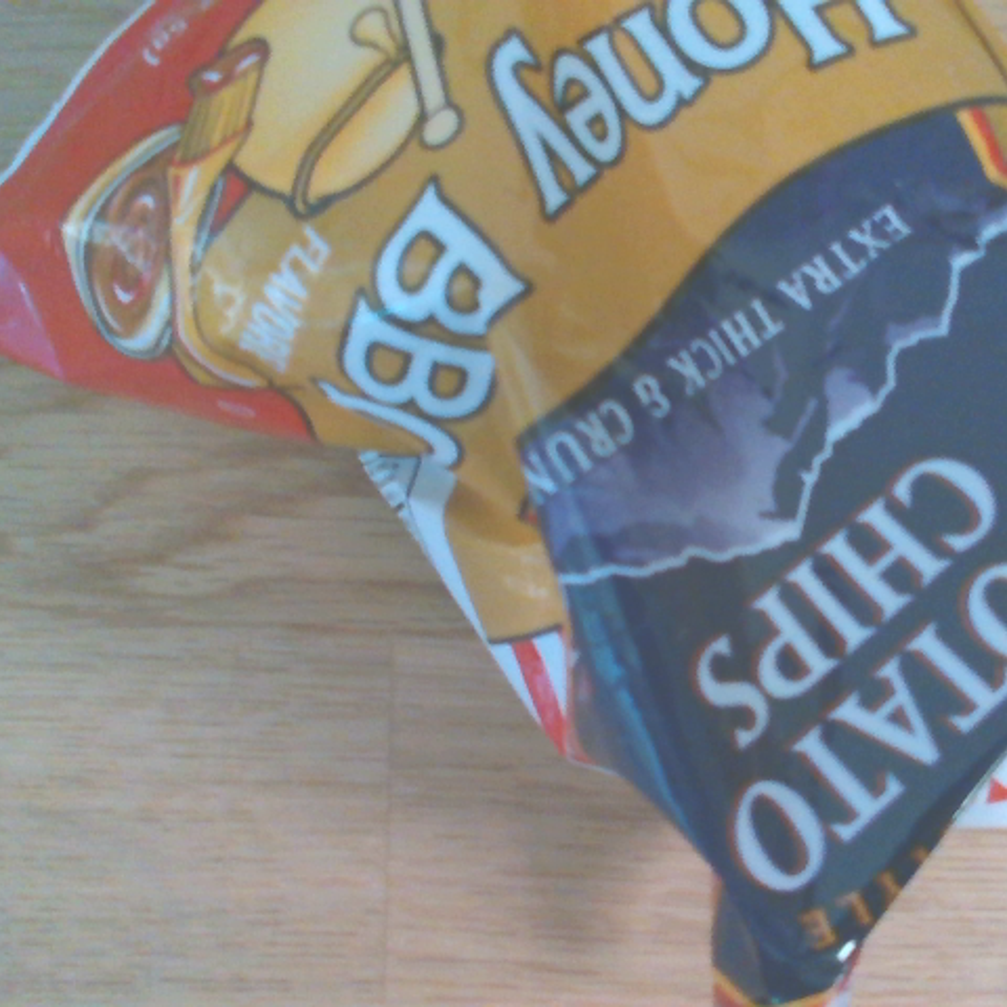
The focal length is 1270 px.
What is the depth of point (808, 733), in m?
0.116
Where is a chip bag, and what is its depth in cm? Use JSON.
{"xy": [714, 319], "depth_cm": 12.4}
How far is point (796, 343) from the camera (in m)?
0.124
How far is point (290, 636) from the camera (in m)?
0.177
